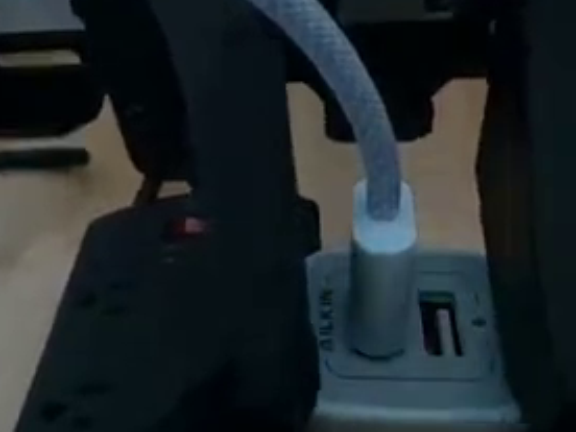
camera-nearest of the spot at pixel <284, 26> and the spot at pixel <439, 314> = The spot at pixel <284, 26>.
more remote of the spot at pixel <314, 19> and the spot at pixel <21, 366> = The spot at pixel <21, 366>.
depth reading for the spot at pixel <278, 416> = 0.077 meters.
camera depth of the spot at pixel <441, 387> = 0.082 meters.
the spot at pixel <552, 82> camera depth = 0.076 meters.
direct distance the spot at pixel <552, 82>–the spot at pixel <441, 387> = 0.039 meters.
